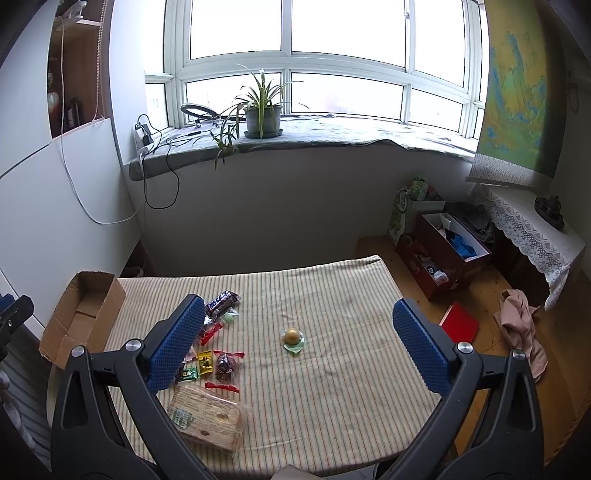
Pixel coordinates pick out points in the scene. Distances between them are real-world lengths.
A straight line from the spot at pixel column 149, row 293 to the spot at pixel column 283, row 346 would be 32.0 centimeters long.
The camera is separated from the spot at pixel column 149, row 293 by 41.8 centimeters.
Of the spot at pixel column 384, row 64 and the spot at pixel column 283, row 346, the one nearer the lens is the spot at pixel column 283, row 346.
